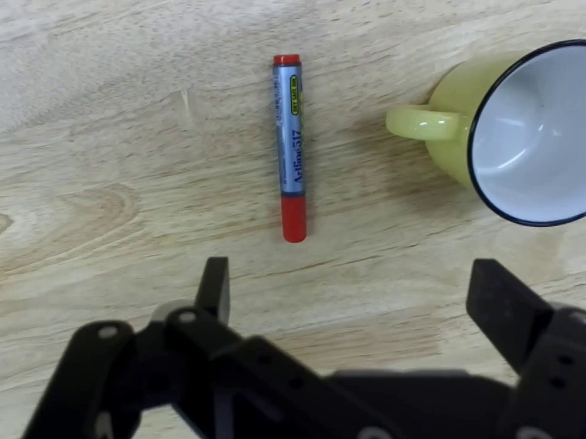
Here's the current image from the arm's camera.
Of the spot at pixel [16, 79] and the spot at pixel [439, 281], the lower depth value goes to the spot at pixel [16, 79].
In camera coordinates, the spot at pixel [80, 378] has a depth of 89 millimetres.
Of the spot at pixel [567, 75] and the spot at pixel [74, 297], the one with the larger depth is the spot at pixel [74, 297].
The scene depth at the spot at pixel [366, 108] is 312 millimetres.
The depth of the spot at pixel [512, 142] is 320 millimetres.
Between the spot at pixel [512, 142] and the spot at pixel [439, 281], the distance is 118 millimetres.
The distance of the spot at pixel [16, 79] from the spot at pixel [567, 75] is about 343 millimetres.
